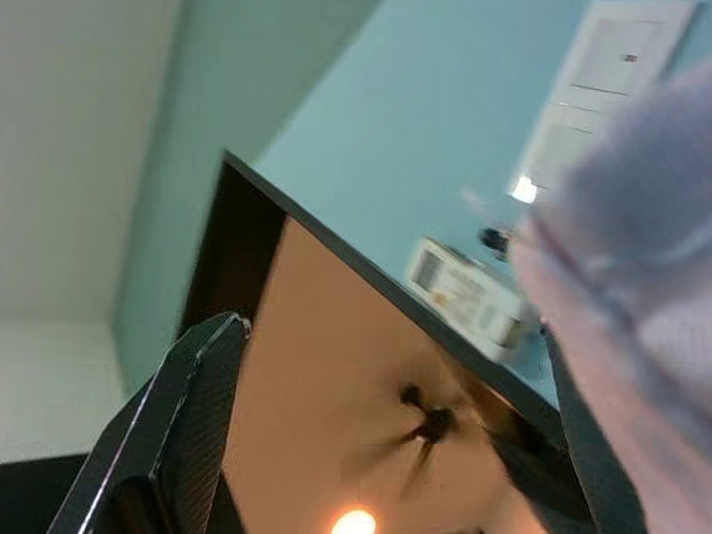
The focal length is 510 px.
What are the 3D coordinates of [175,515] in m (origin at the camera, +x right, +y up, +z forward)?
(-0.025, -0.034, 0.070)

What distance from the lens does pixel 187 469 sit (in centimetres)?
7.4

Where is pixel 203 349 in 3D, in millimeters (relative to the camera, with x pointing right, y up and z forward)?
(-26, -14, 87)

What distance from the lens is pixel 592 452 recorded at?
0.244 feet

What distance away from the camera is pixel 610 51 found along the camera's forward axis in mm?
300

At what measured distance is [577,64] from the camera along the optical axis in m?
0.317

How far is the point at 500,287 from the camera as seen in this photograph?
313mm

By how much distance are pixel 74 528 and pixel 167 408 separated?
1.8cm

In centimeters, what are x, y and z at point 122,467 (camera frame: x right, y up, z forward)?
(-3.0, -2.6, 6.7)

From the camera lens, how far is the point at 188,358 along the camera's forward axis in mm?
84

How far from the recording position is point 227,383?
0.307 feet

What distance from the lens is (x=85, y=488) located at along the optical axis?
0.212ft

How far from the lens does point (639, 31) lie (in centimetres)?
28.9
